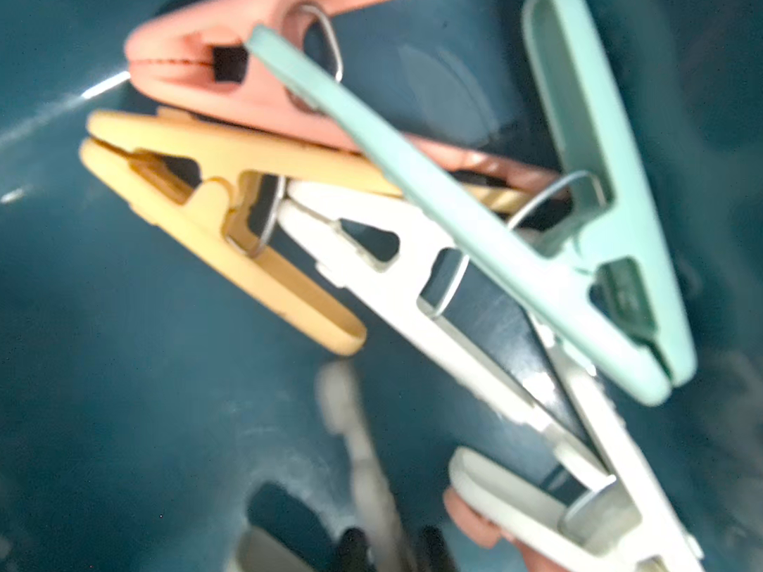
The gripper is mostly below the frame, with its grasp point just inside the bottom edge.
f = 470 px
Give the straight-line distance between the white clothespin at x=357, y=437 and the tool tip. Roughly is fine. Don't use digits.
One inch.
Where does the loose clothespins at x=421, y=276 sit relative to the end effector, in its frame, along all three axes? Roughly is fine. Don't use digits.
Right zero inches, up two inches and forward zero inches.
